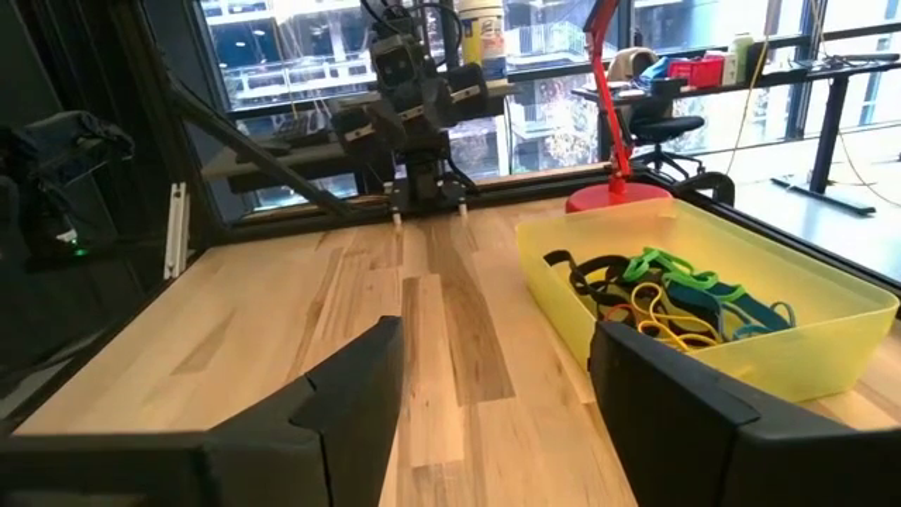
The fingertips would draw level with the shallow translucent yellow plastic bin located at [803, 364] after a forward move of 14 centimeters.
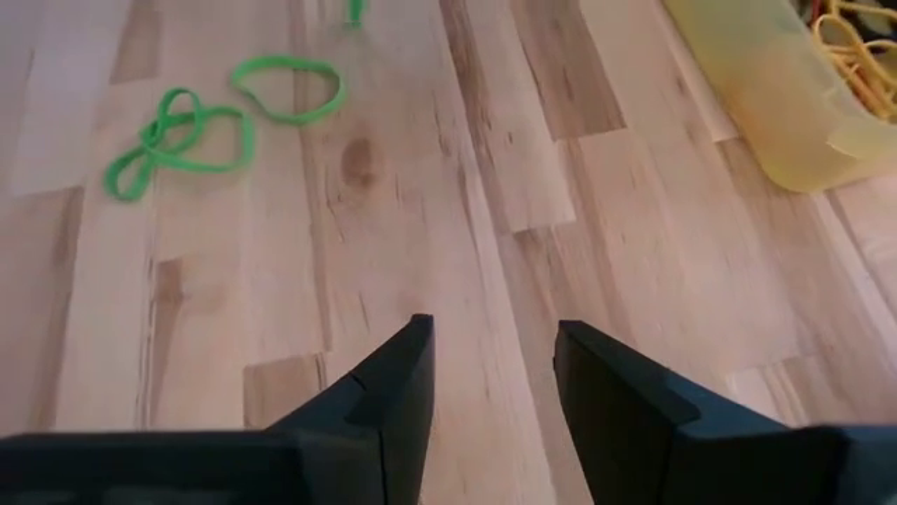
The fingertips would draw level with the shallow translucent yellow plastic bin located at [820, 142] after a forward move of 11 centimeters.
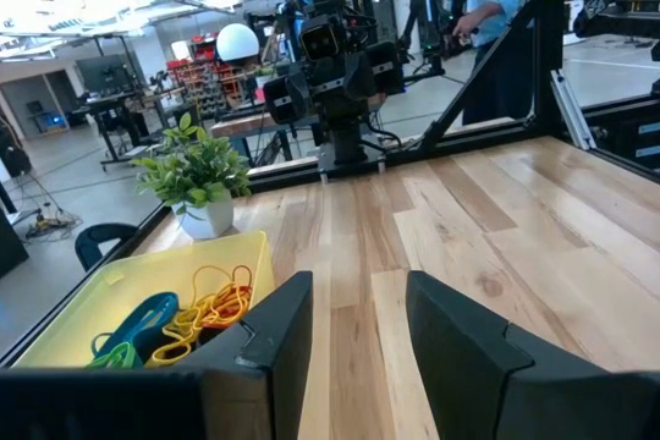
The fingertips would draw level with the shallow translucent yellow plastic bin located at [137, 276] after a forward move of 29 centimeters.
